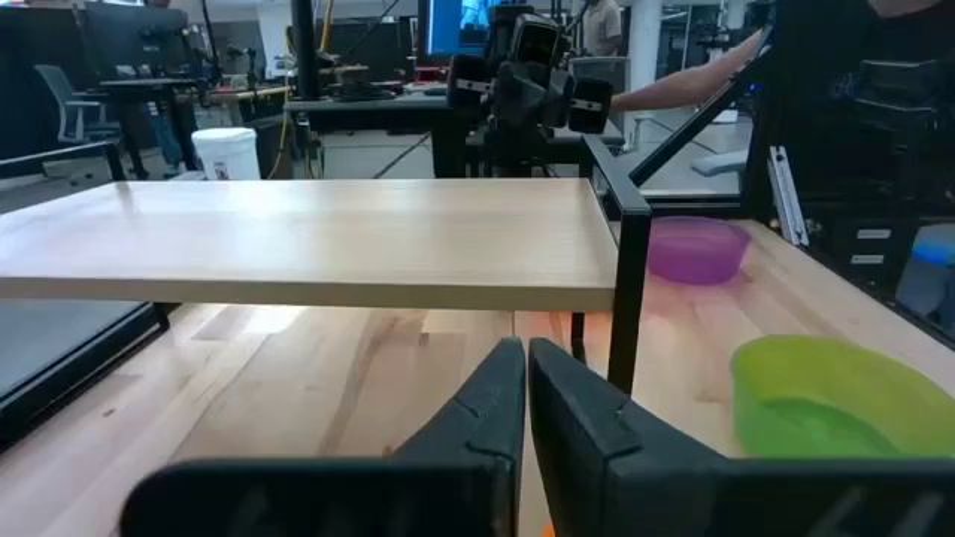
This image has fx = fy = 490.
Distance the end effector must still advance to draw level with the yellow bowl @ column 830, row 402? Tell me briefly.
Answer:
The yellow bowl: 18.8 centimeters.
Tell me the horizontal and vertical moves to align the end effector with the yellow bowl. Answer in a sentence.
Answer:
Shift 23.3 centimeters to the right and 14.3 centimeters down.
